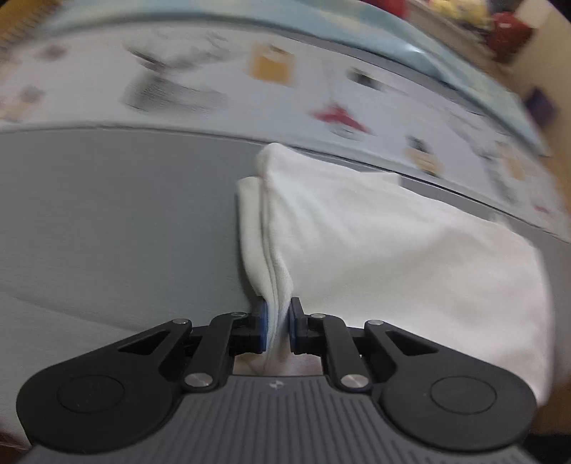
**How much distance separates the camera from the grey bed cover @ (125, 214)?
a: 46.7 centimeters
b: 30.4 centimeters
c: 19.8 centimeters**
c

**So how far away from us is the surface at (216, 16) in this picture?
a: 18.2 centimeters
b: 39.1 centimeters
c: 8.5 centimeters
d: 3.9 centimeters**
b

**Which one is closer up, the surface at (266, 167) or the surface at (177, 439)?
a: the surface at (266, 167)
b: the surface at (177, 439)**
b

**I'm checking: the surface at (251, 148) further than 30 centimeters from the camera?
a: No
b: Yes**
a

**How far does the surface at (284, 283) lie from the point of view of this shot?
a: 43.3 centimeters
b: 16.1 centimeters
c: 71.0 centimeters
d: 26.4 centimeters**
b

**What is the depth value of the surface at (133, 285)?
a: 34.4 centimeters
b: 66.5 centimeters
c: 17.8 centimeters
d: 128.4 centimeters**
c

